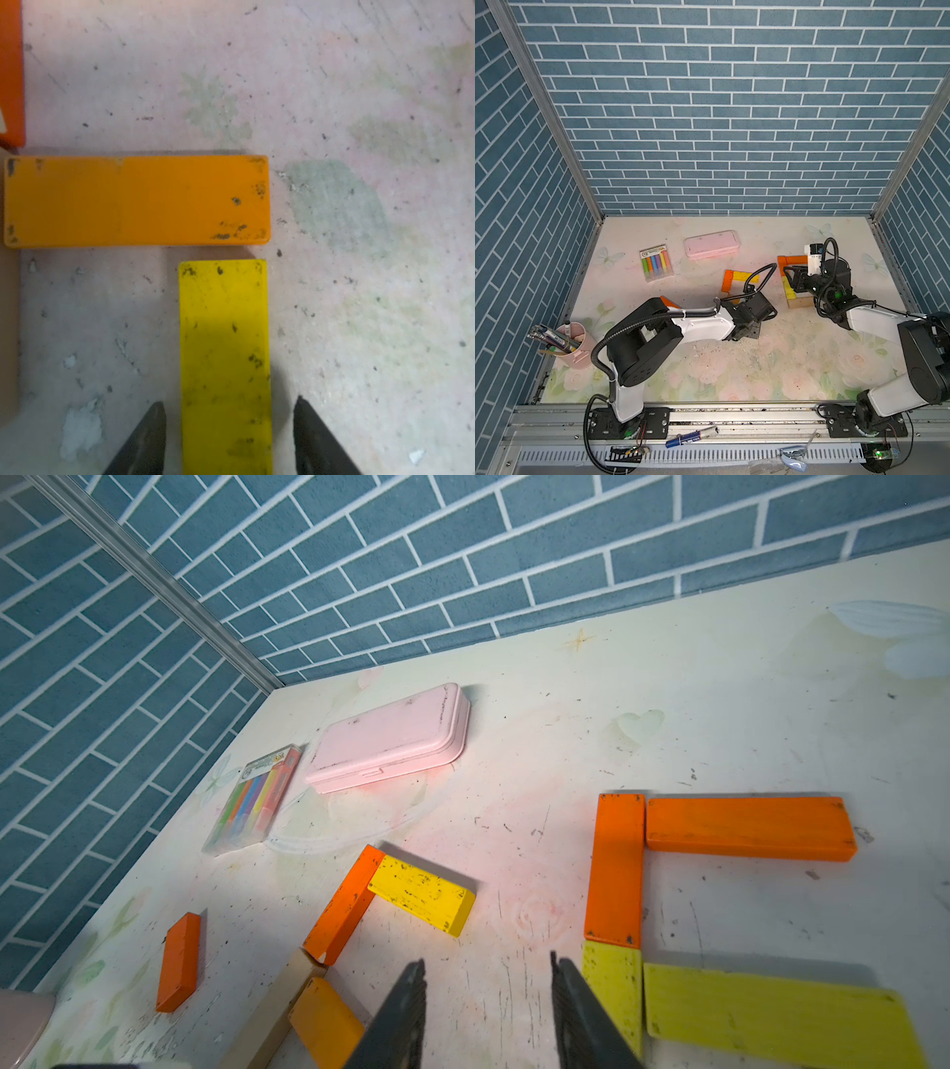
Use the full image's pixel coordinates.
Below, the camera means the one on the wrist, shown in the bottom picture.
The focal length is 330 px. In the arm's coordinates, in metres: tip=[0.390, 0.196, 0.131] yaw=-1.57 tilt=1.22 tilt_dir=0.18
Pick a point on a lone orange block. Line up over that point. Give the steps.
Lone orange block: pixel (179, 961)
Going straight down, the gripper lands at: (575, 1031)
Offset right in the picture ~ -0.377 m
Offset up in the picture ~ 0.062 m
Picture right, in the arm's axes = (cos(yaw), sin(yaw)) = (cos(-1.57), sin(-1.57)) = (0.001, -1.000)
Picture up, in the arm's axes = (-sin(yaw), cos(yaw)) = (1.000, 0.001)
Move = offset right * picture right + offset up * picture up = -0.377 * (0.001, -1.000) + 0.062 * (1.000, 0.001) = (0.062, 0.377) m
New position = tip + move = (0.390, 0.196) + (0.062, 0.377) = (0.452, 0.573) m
Length of the move = sqrt(0.062**2 + 0.377**2) = 0.382 m
Lined up before the move (within 0.02 m)? 0.382 >= 0.02, so no
